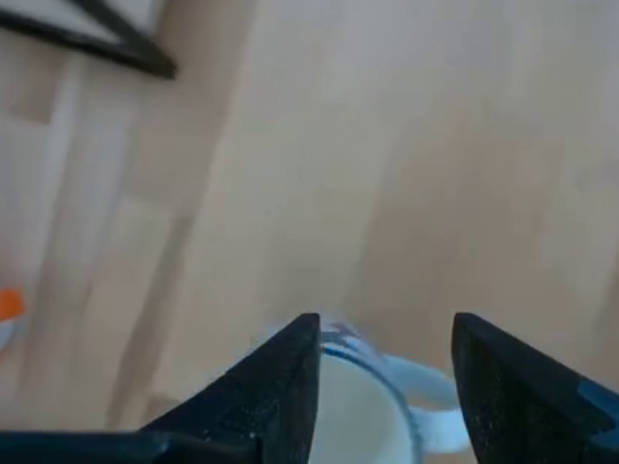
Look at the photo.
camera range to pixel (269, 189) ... 0.273 m.
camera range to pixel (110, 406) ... 0.282 m.
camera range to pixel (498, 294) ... 0.270 m.
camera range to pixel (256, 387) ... 0.070 m.
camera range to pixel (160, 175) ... 0.275 m.
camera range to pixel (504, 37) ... 0.264 m.
